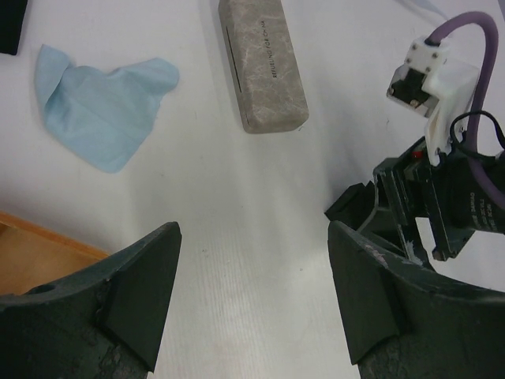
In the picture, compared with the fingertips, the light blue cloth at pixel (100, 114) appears higher.
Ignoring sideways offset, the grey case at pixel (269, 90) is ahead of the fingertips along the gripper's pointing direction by 0.196 meters.
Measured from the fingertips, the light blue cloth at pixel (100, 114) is 0.203 meters away.
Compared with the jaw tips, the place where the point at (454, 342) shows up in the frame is lower.
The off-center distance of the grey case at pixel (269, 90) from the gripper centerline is 0.016 meters right.
